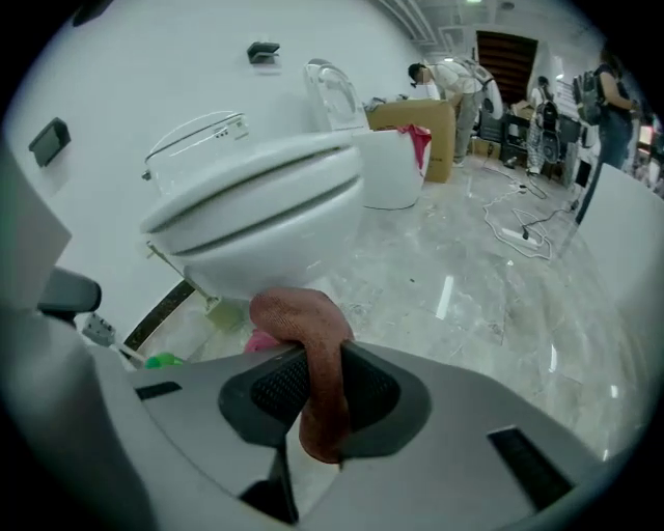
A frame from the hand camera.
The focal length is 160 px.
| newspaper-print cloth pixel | not found |
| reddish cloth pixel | (302,316) |
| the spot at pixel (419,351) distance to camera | 34 cm |
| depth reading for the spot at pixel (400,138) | 54 cm |
